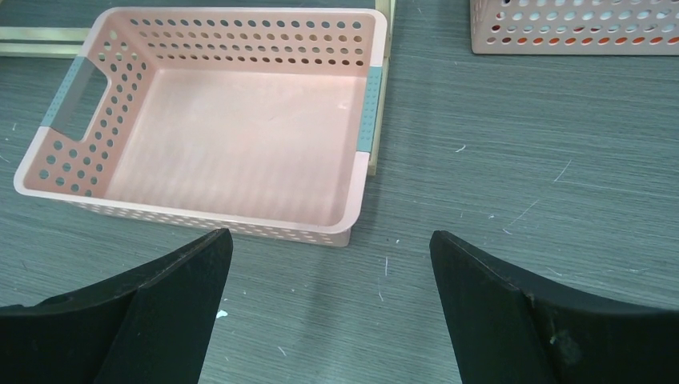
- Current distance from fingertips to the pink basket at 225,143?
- Approximately 26.2 centimetres.
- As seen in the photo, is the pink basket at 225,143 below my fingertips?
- No.
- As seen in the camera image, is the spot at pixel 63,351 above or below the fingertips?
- Below.
